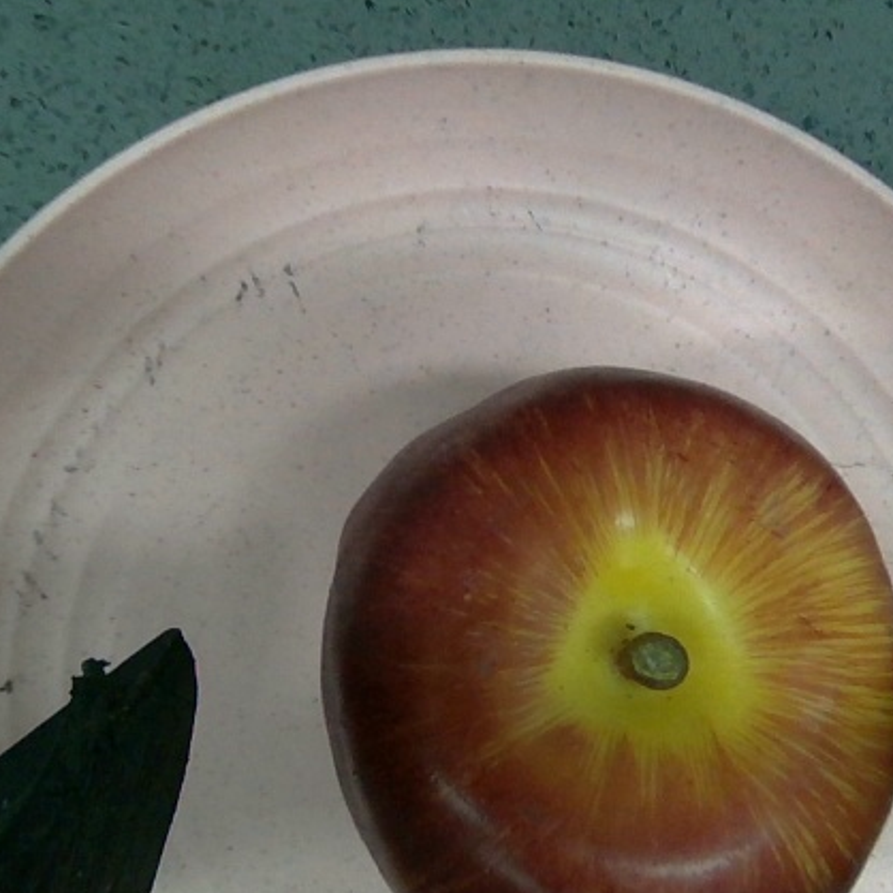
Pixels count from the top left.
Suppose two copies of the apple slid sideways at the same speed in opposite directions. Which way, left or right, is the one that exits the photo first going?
Right
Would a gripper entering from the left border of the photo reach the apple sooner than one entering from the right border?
No
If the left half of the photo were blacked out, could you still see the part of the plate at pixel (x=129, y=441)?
No
